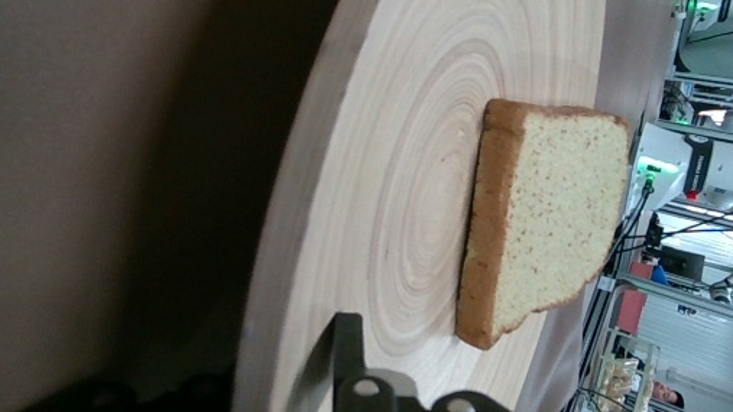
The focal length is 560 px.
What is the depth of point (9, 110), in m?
0.086
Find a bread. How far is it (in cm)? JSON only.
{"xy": [550, 171], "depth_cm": 25.6}
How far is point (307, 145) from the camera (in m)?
0.094
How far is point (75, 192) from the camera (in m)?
0.098
